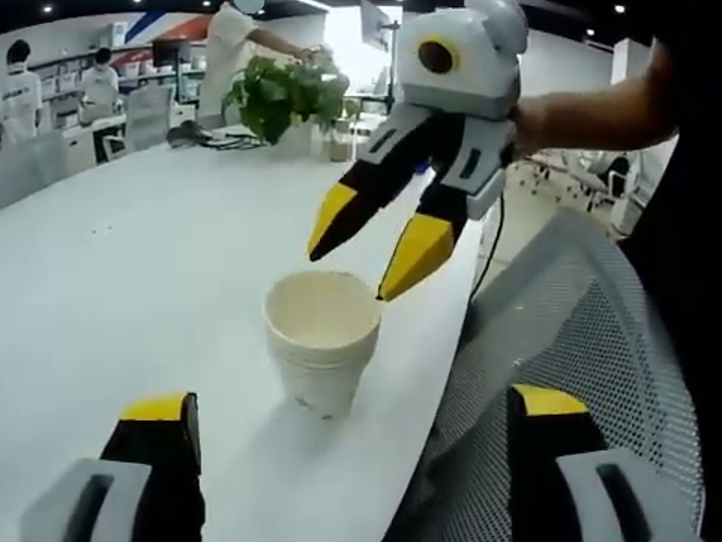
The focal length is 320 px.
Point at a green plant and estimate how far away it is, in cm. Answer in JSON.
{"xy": [272, 92], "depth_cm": 73.0}
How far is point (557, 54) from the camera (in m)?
3.844
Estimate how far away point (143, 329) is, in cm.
28.6
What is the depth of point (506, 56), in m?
0.146
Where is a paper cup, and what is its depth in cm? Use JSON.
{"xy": [321, 314], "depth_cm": 21.3}
